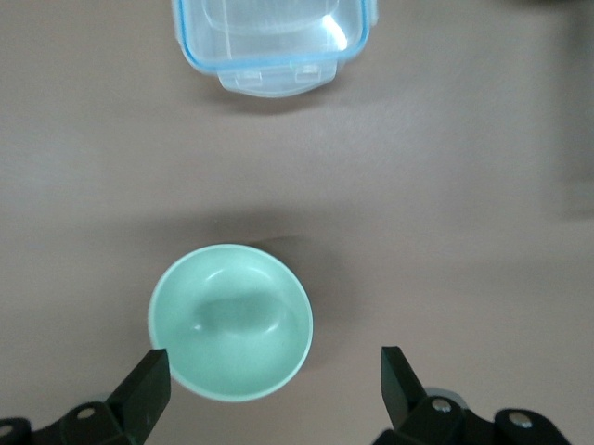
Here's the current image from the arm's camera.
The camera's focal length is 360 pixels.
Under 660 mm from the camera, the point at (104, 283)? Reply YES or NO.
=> YES.
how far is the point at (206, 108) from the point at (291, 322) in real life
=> 204 mm.
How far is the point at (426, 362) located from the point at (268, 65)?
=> 294 mm.
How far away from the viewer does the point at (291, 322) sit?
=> 320 mm.
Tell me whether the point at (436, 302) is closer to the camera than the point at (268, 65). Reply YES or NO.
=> NO.
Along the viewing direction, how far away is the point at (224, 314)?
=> 334 mm.
